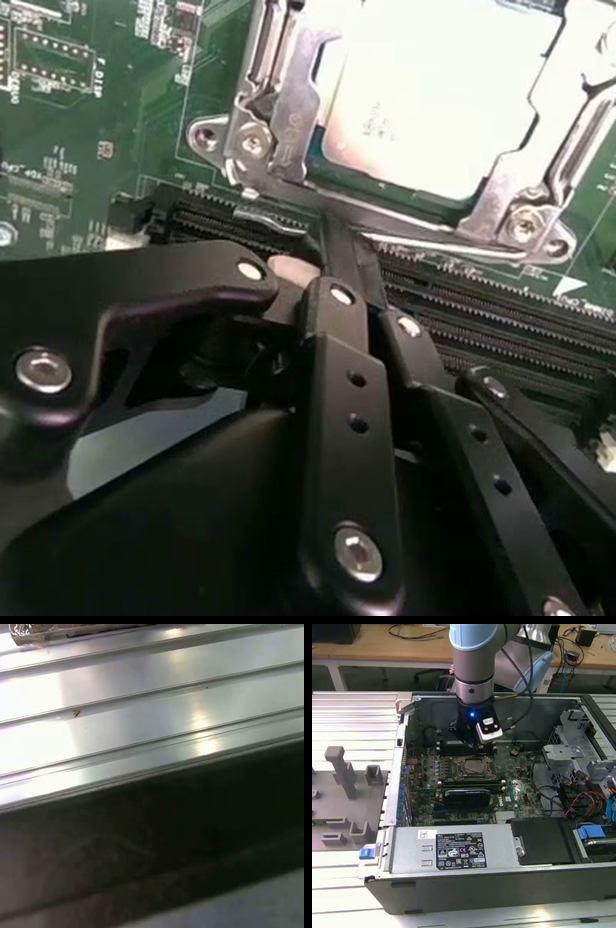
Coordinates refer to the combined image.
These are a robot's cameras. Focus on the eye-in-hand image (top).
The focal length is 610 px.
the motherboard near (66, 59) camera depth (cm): 14.7
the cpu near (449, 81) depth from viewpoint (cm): 13.3
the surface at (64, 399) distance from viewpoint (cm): 6.7
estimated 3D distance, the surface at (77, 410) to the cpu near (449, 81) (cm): 10.6
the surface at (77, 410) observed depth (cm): 6.7
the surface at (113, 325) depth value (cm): 8.3
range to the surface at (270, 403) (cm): 10.1
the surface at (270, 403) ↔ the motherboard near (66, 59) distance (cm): 10.5
